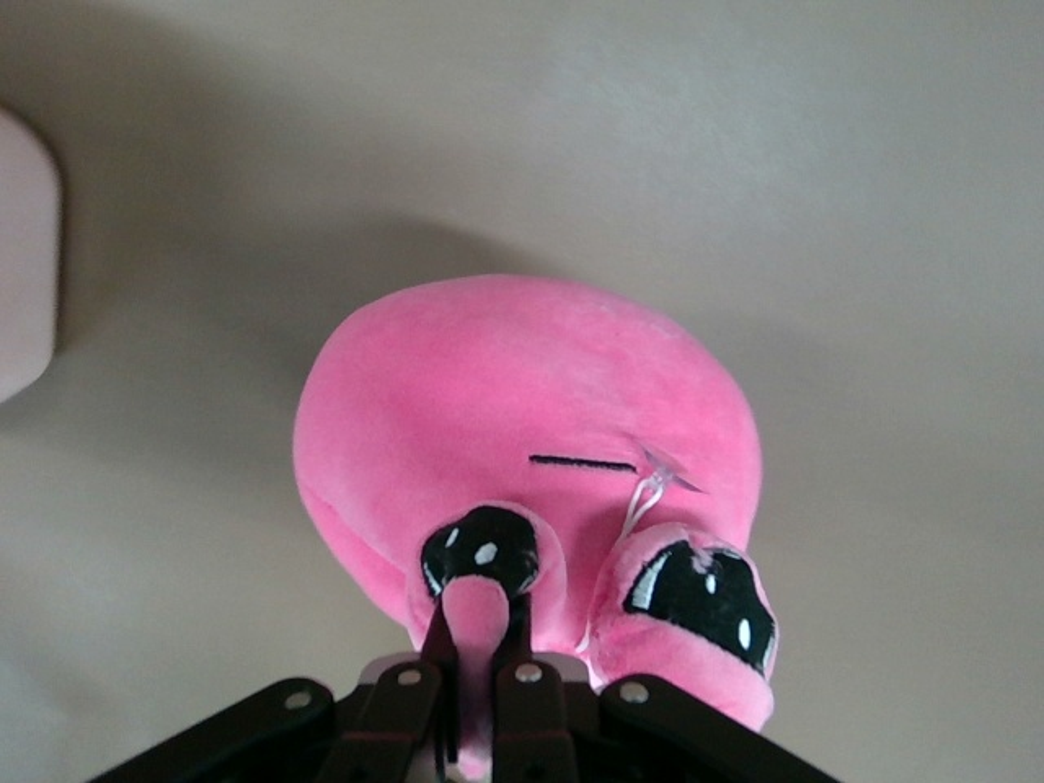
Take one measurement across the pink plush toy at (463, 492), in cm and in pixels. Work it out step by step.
Actual span ≈ 18.3 cm
Edge pixels: (298, 484), (754, 508)
Span in the image = sqrt((754 - 298)^2 + (508 - 484)^2) = 457 px
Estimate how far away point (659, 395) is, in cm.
23.5
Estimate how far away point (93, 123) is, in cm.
39.7
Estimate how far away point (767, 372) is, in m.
0.457
